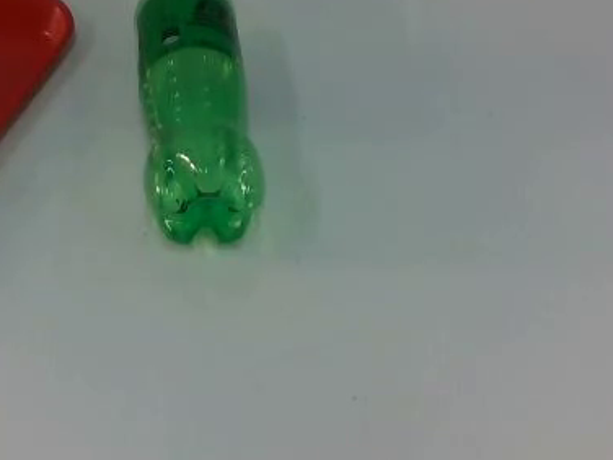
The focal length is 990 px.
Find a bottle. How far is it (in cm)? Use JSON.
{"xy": [206, 183], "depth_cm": 47.8}
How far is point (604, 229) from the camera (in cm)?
50.9
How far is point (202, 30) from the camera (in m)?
0.534
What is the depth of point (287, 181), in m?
0.542
